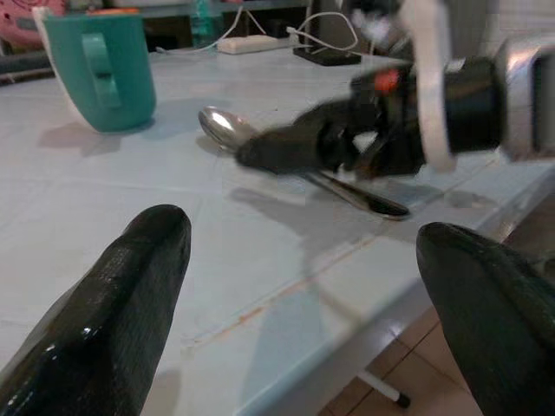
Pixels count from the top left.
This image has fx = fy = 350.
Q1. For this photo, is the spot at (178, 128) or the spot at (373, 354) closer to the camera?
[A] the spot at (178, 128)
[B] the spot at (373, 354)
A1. [B]

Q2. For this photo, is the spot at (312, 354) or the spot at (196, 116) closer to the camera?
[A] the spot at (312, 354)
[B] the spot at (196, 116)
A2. [A]

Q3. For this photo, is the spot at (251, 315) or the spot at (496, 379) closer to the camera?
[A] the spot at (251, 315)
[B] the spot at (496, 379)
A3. [B]

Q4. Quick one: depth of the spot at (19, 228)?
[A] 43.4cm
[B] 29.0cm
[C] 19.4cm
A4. [C]

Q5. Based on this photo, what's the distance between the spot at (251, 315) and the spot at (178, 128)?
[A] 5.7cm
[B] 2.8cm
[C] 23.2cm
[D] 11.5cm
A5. [C]

